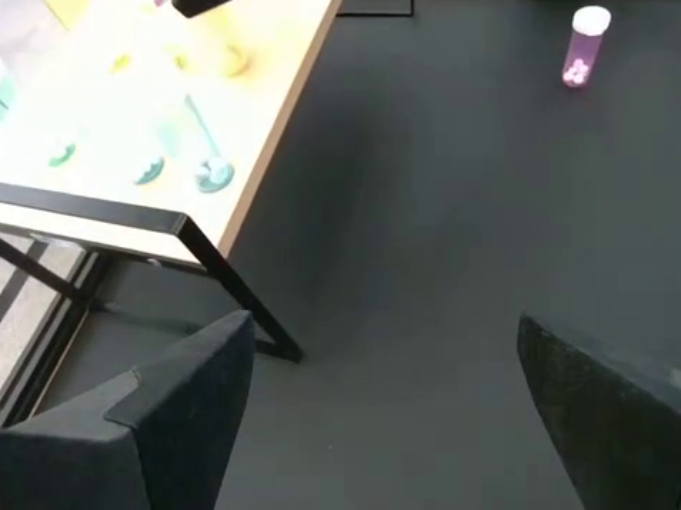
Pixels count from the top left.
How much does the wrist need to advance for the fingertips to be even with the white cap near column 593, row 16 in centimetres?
31.6 centimeters

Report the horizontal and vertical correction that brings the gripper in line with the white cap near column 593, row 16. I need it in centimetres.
right 18.6 centimeters, then up 11.2 centimeters

